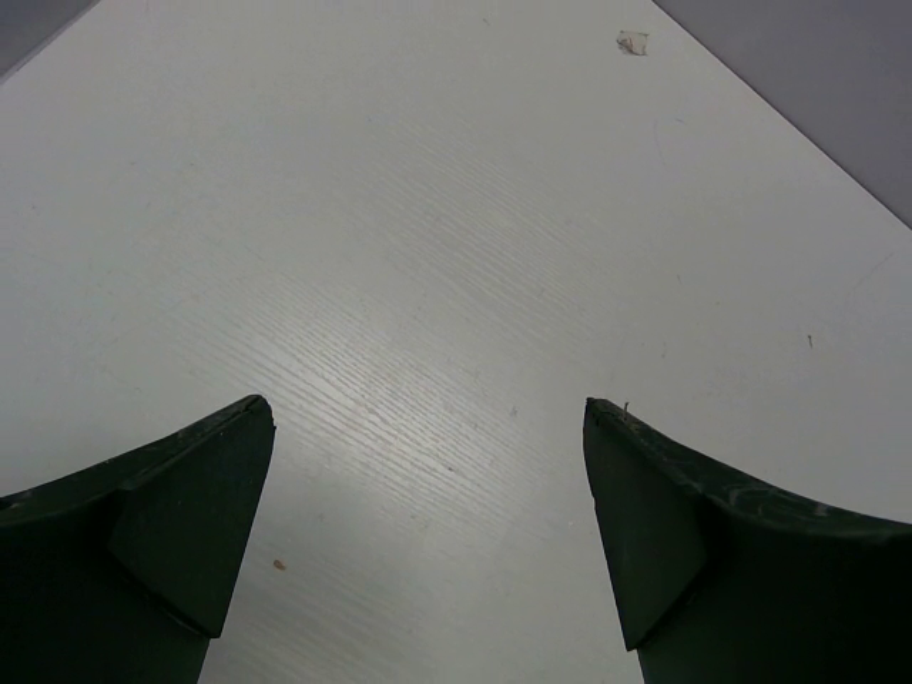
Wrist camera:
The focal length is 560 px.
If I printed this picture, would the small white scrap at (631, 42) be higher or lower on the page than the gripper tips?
higher
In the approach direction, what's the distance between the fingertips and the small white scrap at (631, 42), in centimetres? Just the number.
37.1
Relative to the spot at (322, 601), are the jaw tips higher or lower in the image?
higher
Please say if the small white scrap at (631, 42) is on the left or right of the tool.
right
